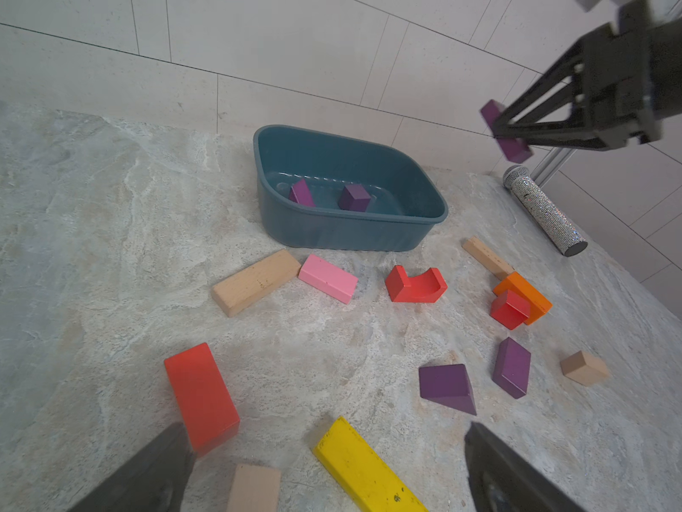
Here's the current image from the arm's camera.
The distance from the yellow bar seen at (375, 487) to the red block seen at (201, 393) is 14 centimetres.
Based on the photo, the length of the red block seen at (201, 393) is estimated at 6 centimetres.
